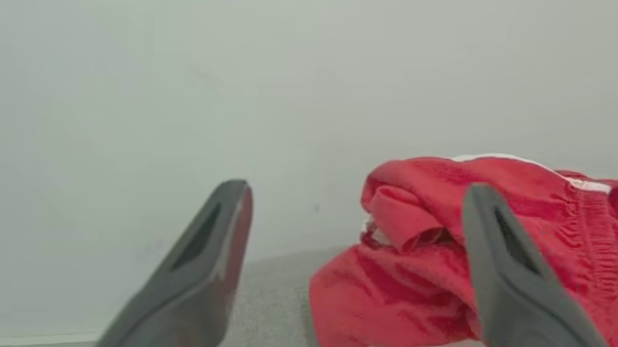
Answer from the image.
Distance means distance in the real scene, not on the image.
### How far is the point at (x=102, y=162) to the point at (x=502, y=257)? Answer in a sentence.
A straight line from the point at (x=102, y=162) to the point at (x=502, y=257) would be 25 inches long.

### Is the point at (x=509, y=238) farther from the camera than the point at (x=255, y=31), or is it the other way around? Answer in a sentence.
When the point at (x=509, y=238) and the point at (x=255, y=31) are compared by camera distance, the farther is the point at (x=255, y=31).

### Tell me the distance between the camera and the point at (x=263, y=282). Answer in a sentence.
Looking through the camera, the point at (x=263, y=282) is about 17 inches away.

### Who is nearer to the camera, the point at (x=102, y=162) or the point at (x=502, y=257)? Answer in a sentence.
Comparing the point at (x=102, y=162) with the point at (x=502, y=257), the nearer to the camera is the point at (x=502, y=257).

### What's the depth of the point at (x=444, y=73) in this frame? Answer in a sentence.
The depth of the point at (x=444, y=73) is 26 inches.

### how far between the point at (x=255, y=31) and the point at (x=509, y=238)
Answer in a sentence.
The segment joining the point at (x=255, y=31) and the point at (x=509, y=238) has a length of 22 inches.

